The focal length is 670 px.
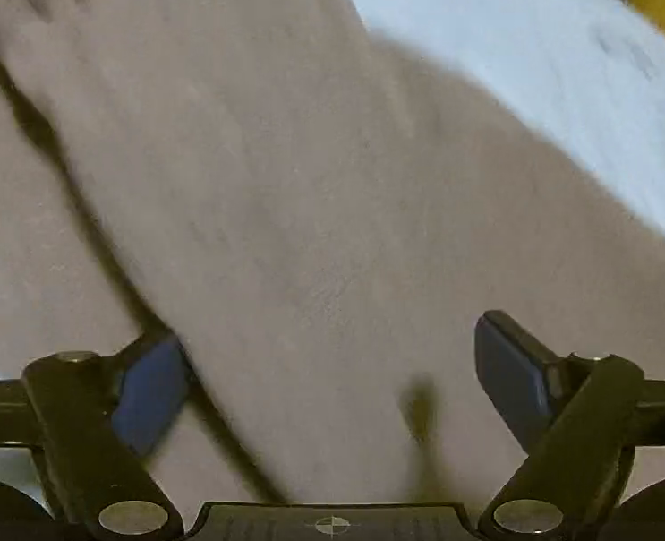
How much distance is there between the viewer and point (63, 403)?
8.6cm

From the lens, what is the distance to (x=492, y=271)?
8.69 inches

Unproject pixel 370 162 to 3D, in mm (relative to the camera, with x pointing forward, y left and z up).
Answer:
(222, -13, 36)

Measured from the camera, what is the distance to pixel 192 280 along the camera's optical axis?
0.163 m

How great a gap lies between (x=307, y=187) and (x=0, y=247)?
9.4 cm

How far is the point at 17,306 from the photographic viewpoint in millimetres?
146

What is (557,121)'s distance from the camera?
37.3 centimetres

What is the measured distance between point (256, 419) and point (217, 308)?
29 millimetres

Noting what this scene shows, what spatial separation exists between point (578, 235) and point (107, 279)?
6.96 inches

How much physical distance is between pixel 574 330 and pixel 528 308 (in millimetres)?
19

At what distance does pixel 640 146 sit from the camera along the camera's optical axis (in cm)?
40.4

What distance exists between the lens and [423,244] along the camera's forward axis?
0.215 meters

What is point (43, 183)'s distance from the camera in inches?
6.33

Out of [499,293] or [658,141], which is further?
[658,141]

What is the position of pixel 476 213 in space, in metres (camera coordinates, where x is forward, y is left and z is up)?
(0.233, -0.051, 0.020)

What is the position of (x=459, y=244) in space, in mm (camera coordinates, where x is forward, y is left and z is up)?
(221, -43, 8)

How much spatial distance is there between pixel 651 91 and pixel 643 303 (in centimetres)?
29.9

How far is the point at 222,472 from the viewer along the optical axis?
0.484 feet
